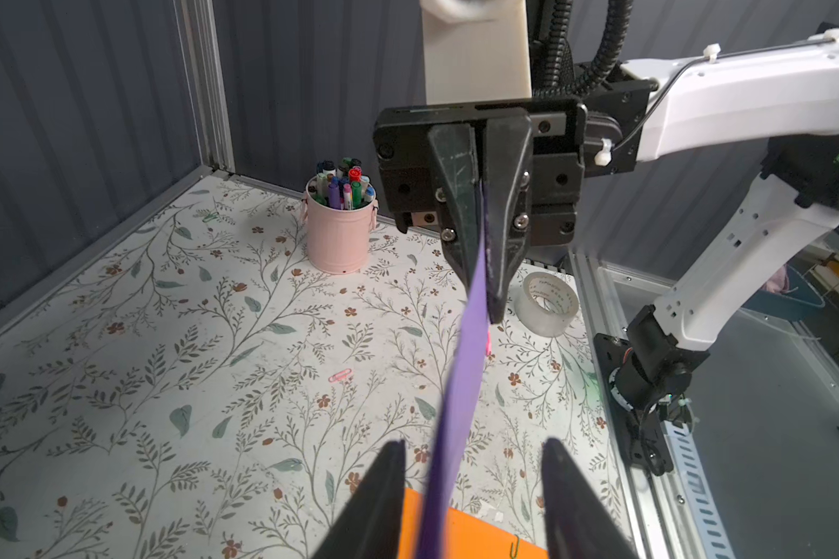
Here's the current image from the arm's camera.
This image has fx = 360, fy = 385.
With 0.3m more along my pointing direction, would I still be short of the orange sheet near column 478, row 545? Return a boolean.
False
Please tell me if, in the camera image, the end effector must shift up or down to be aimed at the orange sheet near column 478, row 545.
down
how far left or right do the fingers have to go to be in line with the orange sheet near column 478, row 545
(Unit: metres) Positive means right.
0.009
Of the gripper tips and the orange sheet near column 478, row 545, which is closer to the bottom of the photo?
The orange sheet near column 478, row 545
